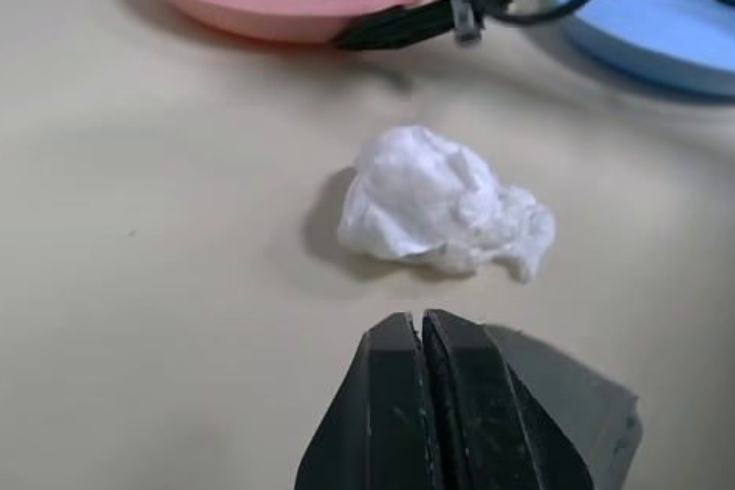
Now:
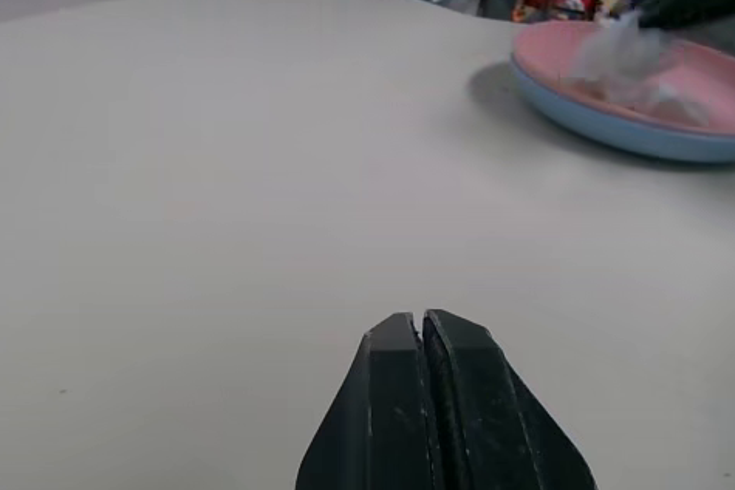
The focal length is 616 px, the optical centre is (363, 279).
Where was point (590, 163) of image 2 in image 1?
[622, 92]
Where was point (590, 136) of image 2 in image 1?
[626, 67]
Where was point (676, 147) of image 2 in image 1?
[708, 81]
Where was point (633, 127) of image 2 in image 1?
[667, 60]
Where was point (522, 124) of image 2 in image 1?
[563, 53]
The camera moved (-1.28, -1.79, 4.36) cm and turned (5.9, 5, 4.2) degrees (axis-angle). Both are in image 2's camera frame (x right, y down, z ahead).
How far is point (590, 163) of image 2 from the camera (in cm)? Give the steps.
Same point in image 1: (622, 92)
Lens distortion: small
Corrected for the turn = (622, 92) rotated by (-5.9, -5, -4.2) degrees = (544, 149)
Disparity in x = 544 - 590 = -46 px
Pixels from centre = 544 - 363 = 181 px
Depth = (focal length · move right - pixels from centre · move ahead) / disparity = (616 · (-1.28) - 181 · 4.36) / (-46) = (-788.48 - 789.16) / (-46) = -1577.64 / (-46) = 34.3 cm
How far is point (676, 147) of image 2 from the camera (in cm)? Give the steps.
Same point in image 1: (708, 81)
Lens distortion: small
Corrected for the turn = (708, 81) rotated by (-5.9, -5, -4.2) degrees = (620, 135)
Disparity in x = 620 - 676 = -56 px
Pixels from centre = 620 - 363 = 257 px
Depth = (focal length · move right - pixels from centre · move ahead) / disparity = (616 · (-1.28) - 257 · 4.36) / (-56) = (-788.48 - 1120.52) / (-56) = -1909 / (-56) = 34.1 cm
